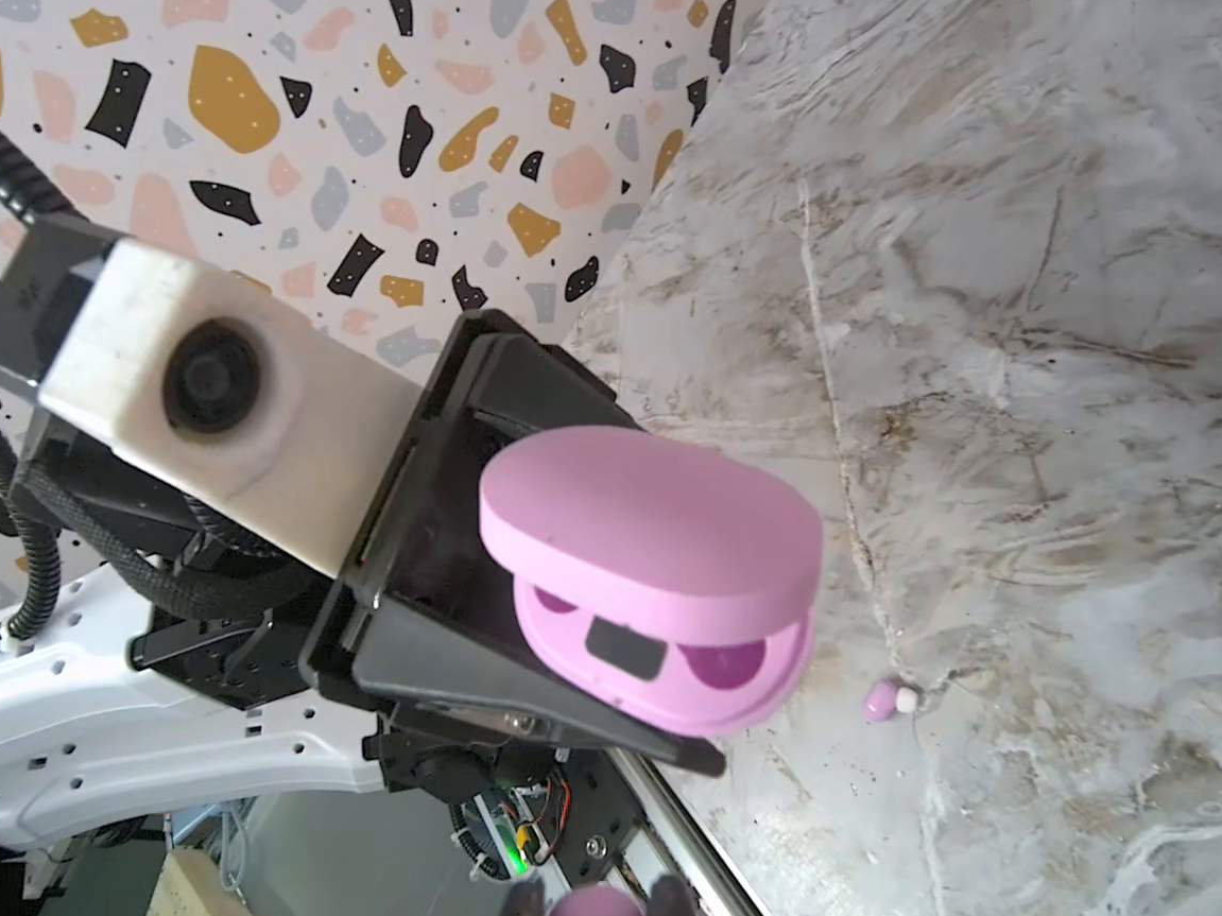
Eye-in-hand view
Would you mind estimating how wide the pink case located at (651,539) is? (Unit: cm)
Side to side, the width of the pink case located at (651,539) is about 5.5 cm.
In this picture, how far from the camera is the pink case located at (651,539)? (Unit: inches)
The depth of the pink case located at (651,539) is 4.4 in.
